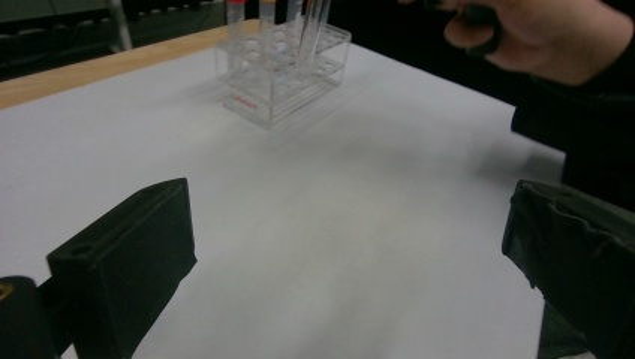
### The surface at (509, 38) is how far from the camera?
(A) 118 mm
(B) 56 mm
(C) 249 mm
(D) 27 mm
(C)

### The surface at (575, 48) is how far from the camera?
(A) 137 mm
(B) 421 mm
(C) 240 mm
(C)

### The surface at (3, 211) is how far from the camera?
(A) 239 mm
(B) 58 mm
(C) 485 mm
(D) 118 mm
(A)

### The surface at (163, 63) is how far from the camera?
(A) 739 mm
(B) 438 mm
(B)

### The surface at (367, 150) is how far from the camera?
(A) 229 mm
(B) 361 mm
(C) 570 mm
(B)

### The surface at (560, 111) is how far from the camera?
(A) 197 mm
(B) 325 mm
(B)

